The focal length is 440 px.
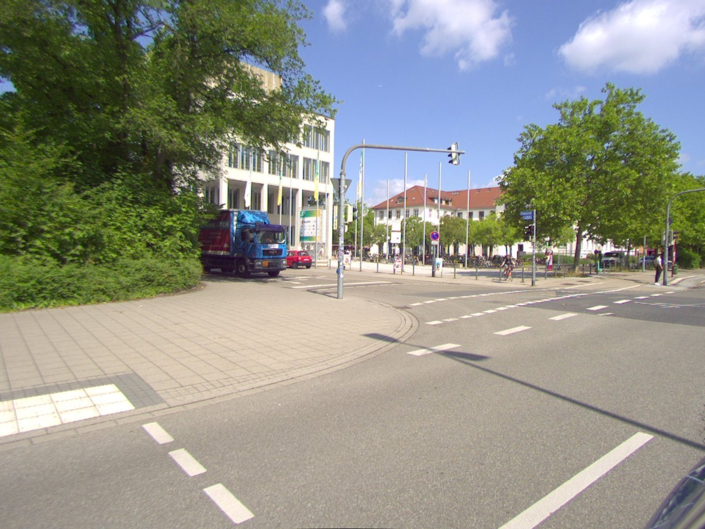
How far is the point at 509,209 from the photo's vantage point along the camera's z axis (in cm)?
3000

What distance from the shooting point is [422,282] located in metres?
24.0

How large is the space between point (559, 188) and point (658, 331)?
20.6m

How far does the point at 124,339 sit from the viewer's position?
22.8 feet

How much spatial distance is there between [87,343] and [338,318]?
5.18 m

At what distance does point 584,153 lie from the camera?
27310 mm

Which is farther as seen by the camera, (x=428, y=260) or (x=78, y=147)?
(x=428, y=260)

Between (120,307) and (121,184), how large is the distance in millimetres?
7094

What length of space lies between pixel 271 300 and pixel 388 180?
138 feet

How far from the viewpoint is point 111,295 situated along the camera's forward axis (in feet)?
35.9

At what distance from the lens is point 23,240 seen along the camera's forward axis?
33.5 feet

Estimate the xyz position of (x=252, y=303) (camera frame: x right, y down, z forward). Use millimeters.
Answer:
(-2789, 1042, 12186)

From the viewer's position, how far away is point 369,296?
53.6ft

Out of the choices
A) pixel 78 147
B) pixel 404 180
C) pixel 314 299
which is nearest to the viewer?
pixel 314 299

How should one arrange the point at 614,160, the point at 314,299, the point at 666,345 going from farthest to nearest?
the point at 614,160 → the point at 314,299 → the point at 666,345

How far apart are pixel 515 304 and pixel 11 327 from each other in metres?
12.4

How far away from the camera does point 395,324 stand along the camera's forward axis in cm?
980

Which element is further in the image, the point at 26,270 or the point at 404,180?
the point at 404,180

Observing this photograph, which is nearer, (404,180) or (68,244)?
(68,244)

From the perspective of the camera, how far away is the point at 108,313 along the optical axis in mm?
9022

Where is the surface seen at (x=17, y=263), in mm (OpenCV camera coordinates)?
(-7510, -13, 9730)

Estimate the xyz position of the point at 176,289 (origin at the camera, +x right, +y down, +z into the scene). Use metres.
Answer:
(-5.63, 0.78, 13.99)

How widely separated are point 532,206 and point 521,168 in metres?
4.25
